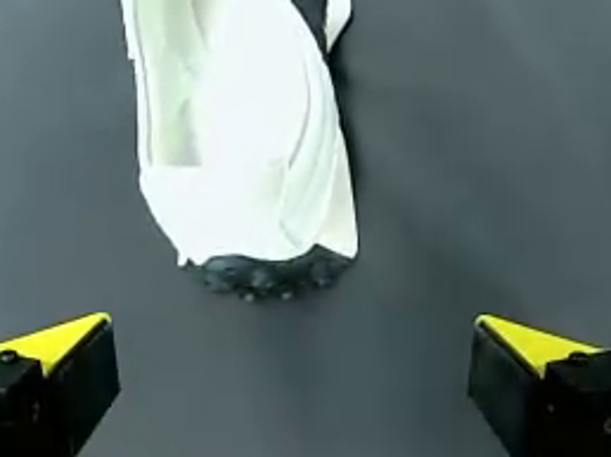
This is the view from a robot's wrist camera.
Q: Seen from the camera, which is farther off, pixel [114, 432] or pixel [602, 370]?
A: pixel [114, 432]
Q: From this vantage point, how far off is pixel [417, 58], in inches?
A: The depth is 11.1 in.
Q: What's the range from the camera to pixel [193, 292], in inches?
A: It's 10.3 in away.
